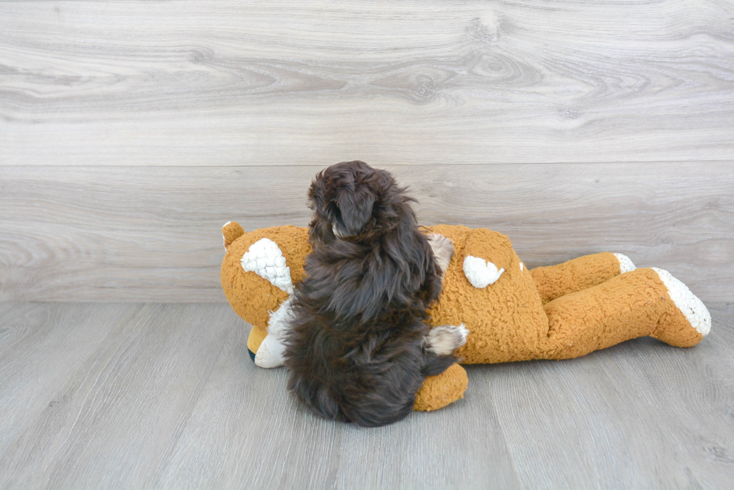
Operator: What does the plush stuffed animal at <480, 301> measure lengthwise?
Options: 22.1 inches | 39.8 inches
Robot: 22.1 inches
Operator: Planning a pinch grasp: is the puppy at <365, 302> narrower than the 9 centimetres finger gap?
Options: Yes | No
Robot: No
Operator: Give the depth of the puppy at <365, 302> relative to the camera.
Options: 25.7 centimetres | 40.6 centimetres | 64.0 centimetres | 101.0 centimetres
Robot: 64.0 centimetres
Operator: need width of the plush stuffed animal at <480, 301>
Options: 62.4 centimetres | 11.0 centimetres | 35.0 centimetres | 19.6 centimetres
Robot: 19.6 centimetres
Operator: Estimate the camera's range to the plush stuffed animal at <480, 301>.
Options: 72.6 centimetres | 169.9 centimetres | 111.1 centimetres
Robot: 72.6 centimetres
